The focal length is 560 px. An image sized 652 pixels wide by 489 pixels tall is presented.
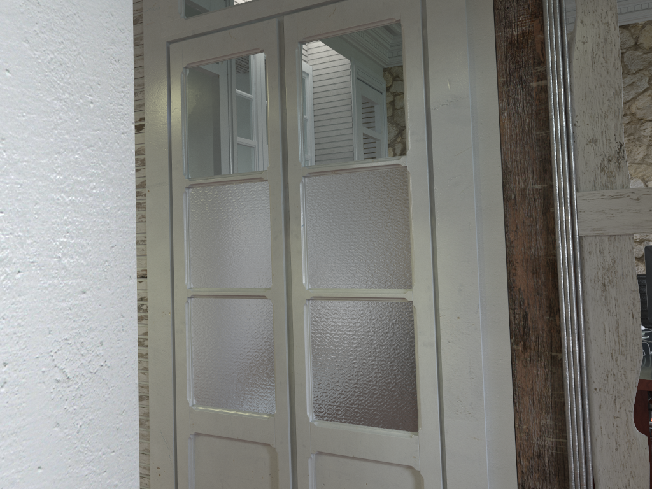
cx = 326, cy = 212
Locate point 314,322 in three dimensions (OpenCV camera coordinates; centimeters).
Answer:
(-4, 36, 187)

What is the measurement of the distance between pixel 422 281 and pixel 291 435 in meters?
0.71

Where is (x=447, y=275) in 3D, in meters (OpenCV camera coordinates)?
(0.36, 0.18, 1.66)

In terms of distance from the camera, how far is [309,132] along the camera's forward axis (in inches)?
75.1

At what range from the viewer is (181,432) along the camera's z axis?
2096 mm

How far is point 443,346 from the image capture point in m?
1.66

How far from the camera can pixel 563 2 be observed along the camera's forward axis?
1.55m

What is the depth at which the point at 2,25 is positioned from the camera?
295 millimetres

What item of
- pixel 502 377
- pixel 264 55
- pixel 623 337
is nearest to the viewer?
pixel 623 337

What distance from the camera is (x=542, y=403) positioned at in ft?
5.07

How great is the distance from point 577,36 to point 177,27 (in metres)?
1.43

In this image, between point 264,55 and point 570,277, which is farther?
point 264,55

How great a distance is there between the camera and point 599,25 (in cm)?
152

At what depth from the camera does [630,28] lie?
404cm

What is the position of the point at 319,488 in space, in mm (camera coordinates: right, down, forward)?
(-22, 904, 1848)

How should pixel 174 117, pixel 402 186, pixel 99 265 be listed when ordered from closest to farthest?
1. pixel 99 265
2. pixel 402 186
3. pixel 174 117

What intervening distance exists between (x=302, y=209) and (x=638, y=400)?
2120 mm

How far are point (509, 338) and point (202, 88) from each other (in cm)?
139

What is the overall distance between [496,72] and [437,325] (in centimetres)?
76

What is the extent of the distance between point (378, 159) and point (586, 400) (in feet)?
2.94

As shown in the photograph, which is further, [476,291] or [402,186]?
[402,186]

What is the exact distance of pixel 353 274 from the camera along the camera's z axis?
5.95ft

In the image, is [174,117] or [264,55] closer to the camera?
[264,55]
